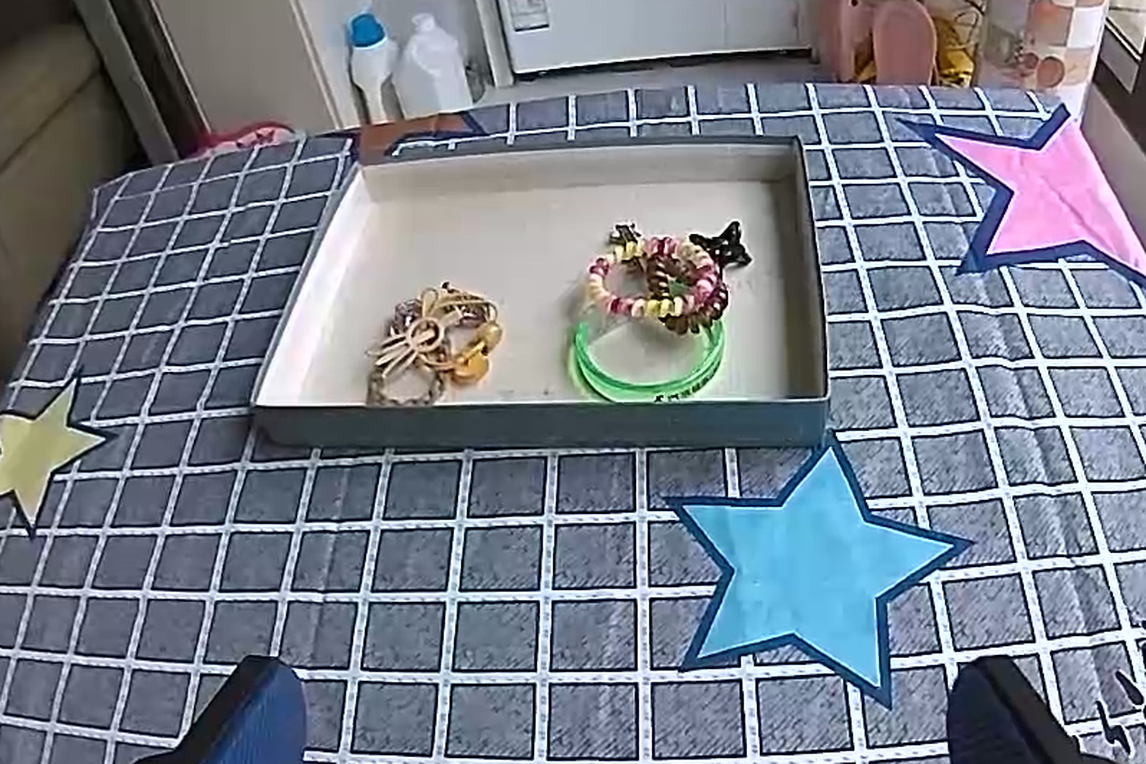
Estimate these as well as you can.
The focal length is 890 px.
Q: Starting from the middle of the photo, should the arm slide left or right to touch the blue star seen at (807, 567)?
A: right
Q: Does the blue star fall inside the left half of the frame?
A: no
